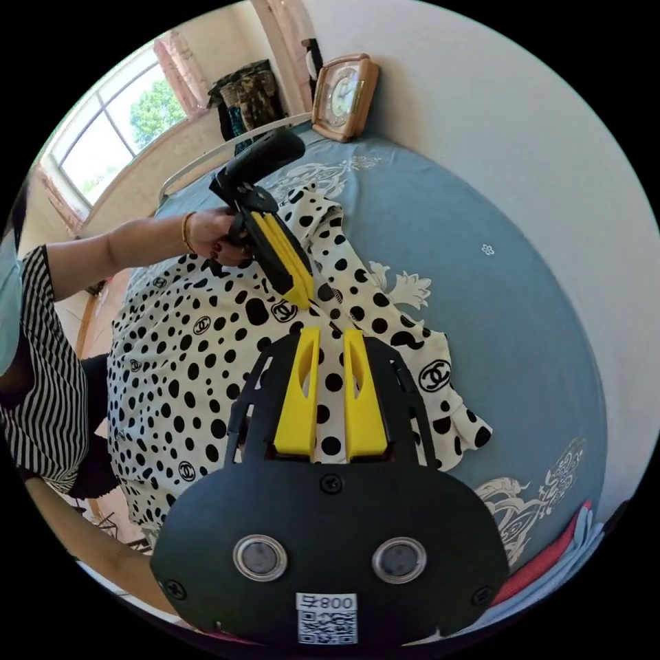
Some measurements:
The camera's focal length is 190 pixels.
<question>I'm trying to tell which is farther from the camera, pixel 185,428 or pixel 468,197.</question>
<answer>pixel 468,197</answer>
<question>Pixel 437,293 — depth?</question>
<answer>24.8 cm</answer>
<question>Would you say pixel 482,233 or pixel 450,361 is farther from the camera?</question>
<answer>pixel 482,233</answer>
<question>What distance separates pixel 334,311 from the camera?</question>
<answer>26.5 cm</answer>
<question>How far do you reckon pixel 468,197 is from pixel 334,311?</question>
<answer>41.6 cm</answer>
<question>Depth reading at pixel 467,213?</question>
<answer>28.7 cm</answer>
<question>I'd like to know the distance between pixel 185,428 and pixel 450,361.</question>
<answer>40.5 cm</answer>
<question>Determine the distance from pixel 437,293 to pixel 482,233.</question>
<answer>18.6 cm</answer>
